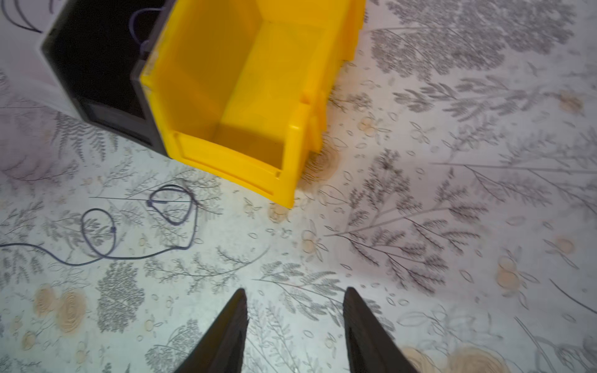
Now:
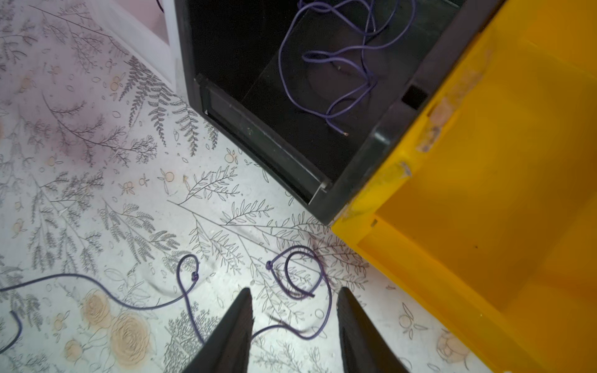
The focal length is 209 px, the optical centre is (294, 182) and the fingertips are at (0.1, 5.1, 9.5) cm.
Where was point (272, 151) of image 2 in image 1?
[130, 126]
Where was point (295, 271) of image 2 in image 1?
[177, 207]
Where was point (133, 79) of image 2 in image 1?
[59, 128]
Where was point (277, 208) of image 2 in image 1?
[160, 172]
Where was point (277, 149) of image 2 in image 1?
[130, 122]
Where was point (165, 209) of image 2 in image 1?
[88, 203]
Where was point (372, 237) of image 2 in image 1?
[184, 147]
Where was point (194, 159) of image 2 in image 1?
[104, 162]
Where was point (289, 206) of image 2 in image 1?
[167, 167]
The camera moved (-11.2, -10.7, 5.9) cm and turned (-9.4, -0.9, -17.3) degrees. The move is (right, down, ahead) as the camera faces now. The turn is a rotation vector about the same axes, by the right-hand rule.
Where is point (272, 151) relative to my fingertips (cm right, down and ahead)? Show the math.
Same point in image 1: (130, 126)
Lens distortion: small
Corrected for the turn = (130, 126) rotated by (9.4, 0.9, 17.3) degrees = (153, 38)
Disparity in x = 153 - 272 = -119 px
Pixels from centre = 153 - 294 = -141 px
Depth = (focal length · move right - pixels from centre · move ahead) / disparity = (209 · (-11.2) - (-141) · 5.9) / (-119) = (-2340.8 - (-831.9)) / (-119) = -1508.9 / (-119) = 12.7 cm
Right of the camera = (x - centre x) · depth / focal length = (272 - 294) · 12.7 / 209 = -1.3 cm
Down from the camera = (y - centre y) · depth / focal length = (151 - 182) · 12.7 / 209 = -1.9 cm
From the fingertips = (right, down, depth) - fingertips = (-1.3, -1.9, 12.7) - (0.1, 5.1, 9.5) = (-1.4, -7.0, 3.2) cm
Between the fingers? no
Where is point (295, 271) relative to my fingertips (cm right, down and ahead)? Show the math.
Same point in image 1: (177, 207)
Lens distortion: small
Corrected for the turn = (177, 207) rotated by (9.4, 0.9, 17.3) degrees = (183, 138)
Disparity in y = 138 - 271 = -133 px
Pixels from centre = 138 - 182 = -44 px
Depth = (focal length · move down - pixels from centre · move ahead) / disparity = (209 · (-10.7) - (-44) · 5.9) / (-133) = (-2236.3 - (-259.6)) / (-133) = -1976.7 / (-133) = 14.9 cm
Right of the camera ≈ 0.0 cm
Down from the camera ≈ 5.9 cm
From the fingertips = (right, down, depth) - fingertips = (0.0, 5.9, 14.9) - (0.1, 5.1, 9.5) = (-0.1, 0.8, 5.4) cm
Between the fingers? no
